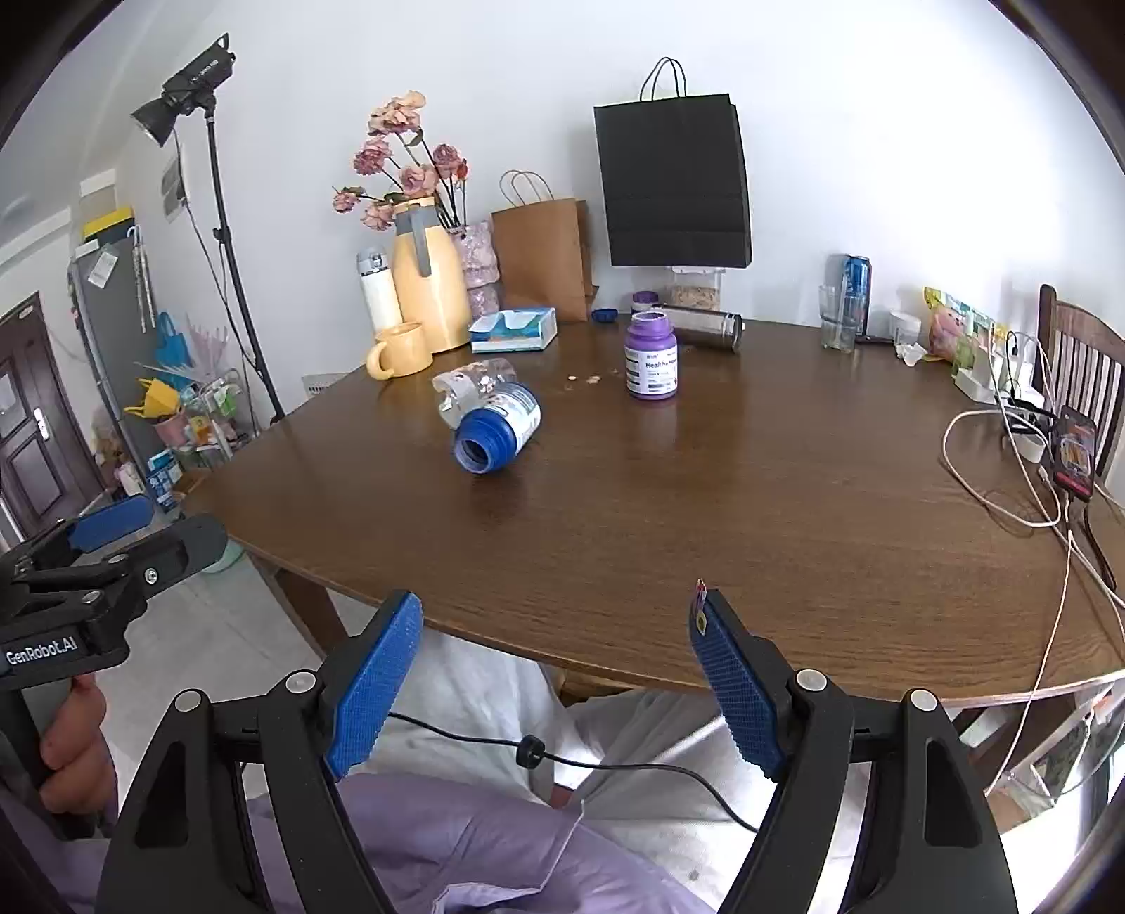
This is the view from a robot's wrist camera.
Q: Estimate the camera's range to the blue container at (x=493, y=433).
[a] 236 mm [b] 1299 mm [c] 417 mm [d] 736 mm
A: [c]
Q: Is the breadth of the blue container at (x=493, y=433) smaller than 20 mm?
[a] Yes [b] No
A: [b]
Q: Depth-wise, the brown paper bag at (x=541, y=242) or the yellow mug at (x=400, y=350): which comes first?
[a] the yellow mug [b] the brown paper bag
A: [a]
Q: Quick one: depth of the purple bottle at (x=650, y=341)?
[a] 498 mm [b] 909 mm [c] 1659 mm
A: [a]
